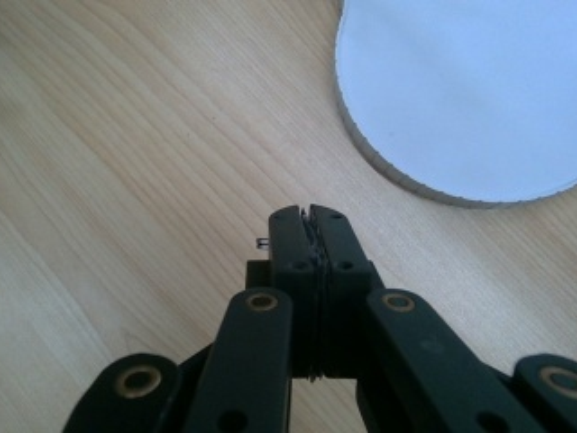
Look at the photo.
**Question:** Which is the more distant of the surface at (x=448, y=372) and the surface at (x=56, y=287)?
**Answer:** the surface at (x=56, y=287)

**Question:** What's the length of the vector from the surface at (x=422, y=132) to the surface at (x=448, y=372)?
**Answer:** ~18.4 cm

**Question:** Compare the surface at (x=422, y=132) with the surface at (x=305, y=338): which one is closer to the camera?
**Answer:** the surface at (x=305, y=338)

**Question:** Compute the depth of the surface at (x=404, y=320) in camera coordinates.
**Answer:** ~6.7 cm

**Question:** How far is the surface at (x=442, y=80) from me, looking through this camera?
**Answer:** ~22.4 cm

**Question:** What's the camera's distance to the surface at (x=457, y=291)?
**Answer:** ~21.6 cm

**Question:** Tell me the distance between the surface at (x=457, y=291) and the surface at (x=56, y=287).
**Answer:** ~22.9 cm

**Question:** Give me the direct distance from the surface at (x=404, y=320) to the surface at (x=442, y=80).
**Answer:** ~19.5 cm

